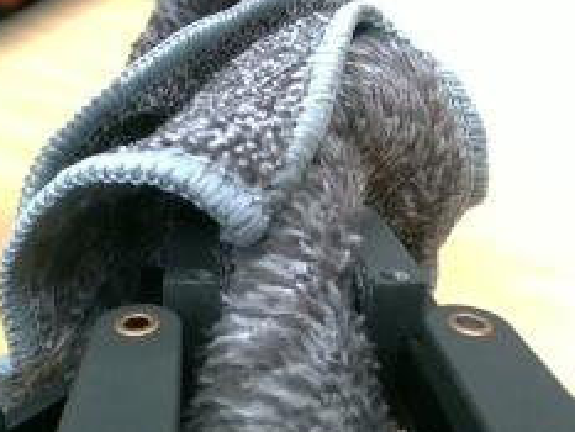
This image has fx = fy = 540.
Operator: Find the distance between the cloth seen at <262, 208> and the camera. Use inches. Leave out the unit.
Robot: 3.0
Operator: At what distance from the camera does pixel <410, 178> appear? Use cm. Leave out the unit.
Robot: 10.7
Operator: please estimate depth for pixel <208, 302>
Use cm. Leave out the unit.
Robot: 7.3
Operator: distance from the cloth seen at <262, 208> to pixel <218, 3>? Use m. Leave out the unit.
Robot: 0.067
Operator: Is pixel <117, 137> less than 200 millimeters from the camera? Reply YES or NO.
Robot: YES
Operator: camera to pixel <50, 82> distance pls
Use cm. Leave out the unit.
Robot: 43.4
